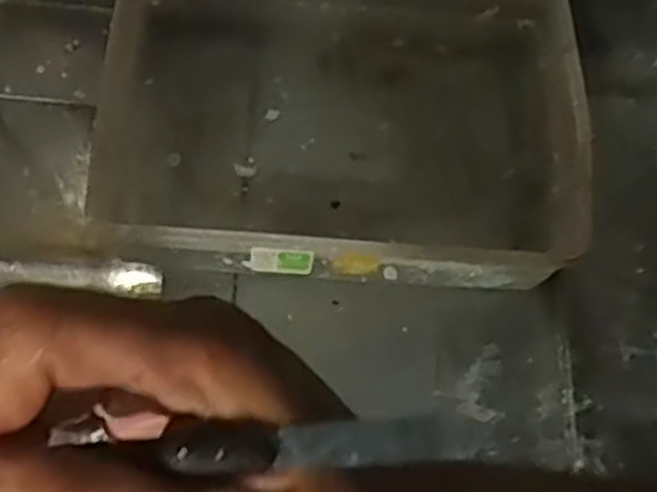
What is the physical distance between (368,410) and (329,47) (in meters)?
0.243

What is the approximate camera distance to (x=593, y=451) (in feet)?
1.395

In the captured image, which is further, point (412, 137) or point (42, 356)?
point (412, 137)

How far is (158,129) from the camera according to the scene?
48.8cm

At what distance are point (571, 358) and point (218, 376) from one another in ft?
1.063

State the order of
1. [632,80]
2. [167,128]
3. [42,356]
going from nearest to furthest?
[42,356]
[167,128]
[632,80]

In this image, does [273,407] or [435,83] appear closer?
[273,407]

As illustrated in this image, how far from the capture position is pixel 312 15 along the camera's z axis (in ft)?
1.761

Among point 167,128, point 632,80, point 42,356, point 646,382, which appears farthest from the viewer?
point 632,80

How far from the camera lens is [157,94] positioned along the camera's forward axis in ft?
1.629

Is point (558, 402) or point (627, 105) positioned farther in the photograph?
point (627, 105)

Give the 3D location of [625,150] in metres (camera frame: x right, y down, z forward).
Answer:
(0.184, -0.059, 0.501)

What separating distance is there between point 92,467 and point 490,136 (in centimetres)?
40.0

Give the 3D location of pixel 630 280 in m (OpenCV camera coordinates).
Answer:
(0.177, 0.021, 0.471)

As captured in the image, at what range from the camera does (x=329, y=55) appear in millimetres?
527

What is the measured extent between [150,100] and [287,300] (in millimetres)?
157

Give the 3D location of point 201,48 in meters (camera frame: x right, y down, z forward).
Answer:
(-0.085, -0.132, 0.518)

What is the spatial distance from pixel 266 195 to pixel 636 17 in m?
0.273

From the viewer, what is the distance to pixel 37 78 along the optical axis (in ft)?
1.664

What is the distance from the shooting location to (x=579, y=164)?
463 millimetres

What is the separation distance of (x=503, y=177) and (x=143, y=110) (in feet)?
0.751

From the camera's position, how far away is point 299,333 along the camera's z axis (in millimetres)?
465

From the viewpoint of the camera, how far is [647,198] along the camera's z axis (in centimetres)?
48.9
